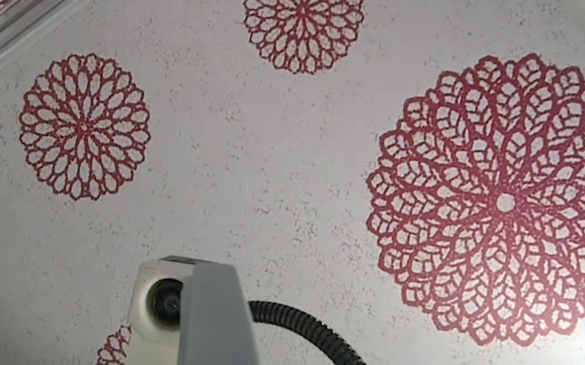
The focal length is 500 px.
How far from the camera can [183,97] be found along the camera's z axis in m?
0.740

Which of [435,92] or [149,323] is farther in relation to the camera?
[435,92]

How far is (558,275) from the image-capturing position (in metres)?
0.761

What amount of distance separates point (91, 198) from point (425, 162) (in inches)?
19.65

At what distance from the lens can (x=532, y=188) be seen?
30.01 inches

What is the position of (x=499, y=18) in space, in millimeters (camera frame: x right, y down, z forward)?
(278, -210, 766)

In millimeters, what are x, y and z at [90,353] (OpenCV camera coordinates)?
(-319, 251, 723)

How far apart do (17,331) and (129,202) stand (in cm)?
26.6

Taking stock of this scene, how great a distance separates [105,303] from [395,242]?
1.462ft

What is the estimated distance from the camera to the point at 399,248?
75.1 centimetres

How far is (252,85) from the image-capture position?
74.6cm

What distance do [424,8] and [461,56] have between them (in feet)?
0.270

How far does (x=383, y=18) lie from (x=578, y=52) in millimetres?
268

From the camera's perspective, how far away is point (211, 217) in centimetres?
73.8

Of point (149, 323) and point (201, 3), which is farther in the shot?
point (201, 3)

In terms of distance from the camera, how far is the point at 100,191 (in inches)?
28.76

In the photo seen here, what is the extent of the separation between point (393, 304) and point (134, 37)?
0.536m

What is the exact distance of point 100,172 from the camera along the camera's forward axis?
73.1 cm

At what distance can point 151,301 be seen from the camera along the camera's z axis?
0.211 meters

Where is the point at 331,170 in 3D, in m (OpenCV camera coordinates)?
(0.049, -0.014, 0.749)
